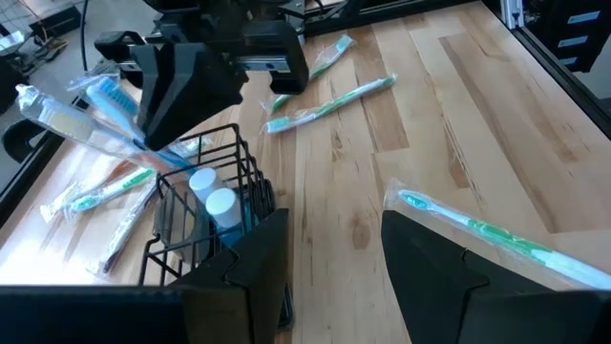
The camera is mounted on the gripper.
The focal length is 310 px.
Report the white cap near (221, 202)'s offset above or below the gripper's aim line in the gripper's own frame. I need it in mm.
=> down 38 millimeters
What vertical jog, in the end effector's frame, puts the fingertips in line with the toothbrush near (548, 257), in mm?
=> down 86 millimeters
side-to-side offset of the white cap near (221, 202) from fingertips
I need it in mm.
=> left 71 millimeters
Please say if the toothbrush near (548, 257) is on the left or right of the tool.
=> right
